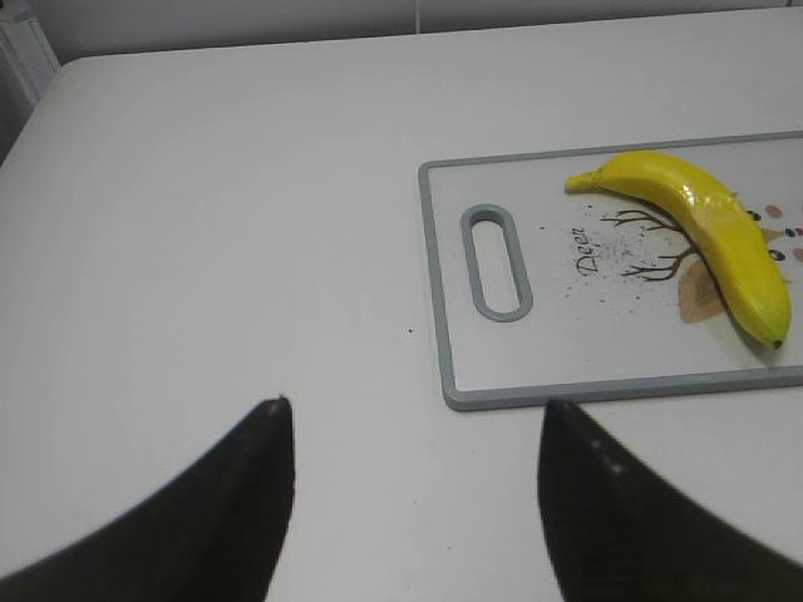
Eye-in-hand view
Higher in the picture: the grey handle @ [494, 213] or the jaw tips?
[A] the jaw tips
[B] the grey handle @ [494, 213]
B
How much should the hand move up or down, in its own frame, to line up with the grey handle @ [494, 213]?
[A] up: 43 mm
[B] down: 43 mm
B
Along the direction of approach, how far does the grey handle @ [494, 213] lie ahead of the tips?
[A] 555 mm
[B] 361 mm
B
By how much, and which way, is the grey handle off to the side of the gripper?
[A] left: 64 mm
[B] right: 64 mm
B
